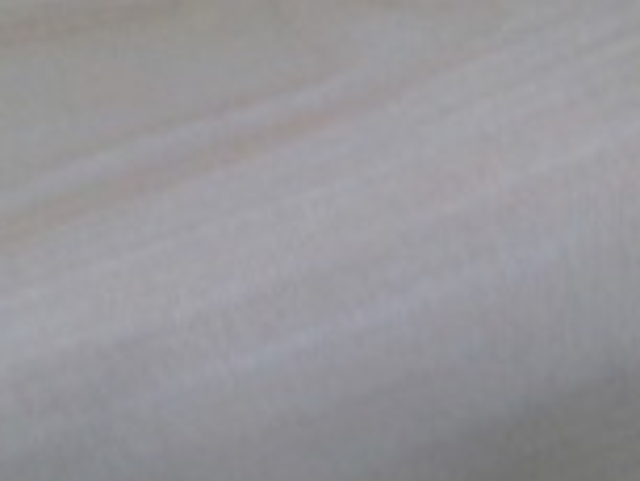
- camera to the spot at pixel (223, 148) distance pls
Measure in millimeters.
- about 149 millimeters
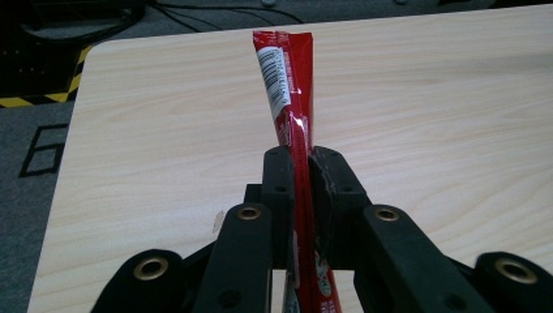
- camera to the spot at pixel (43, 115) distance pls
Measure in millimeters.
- about 1019 millimeters
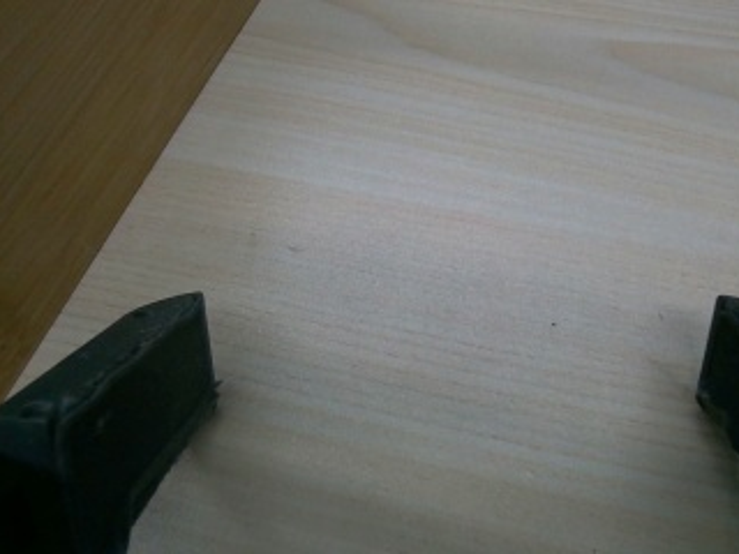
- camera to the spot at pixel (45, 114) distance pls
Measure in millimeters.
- about 101 millimeters
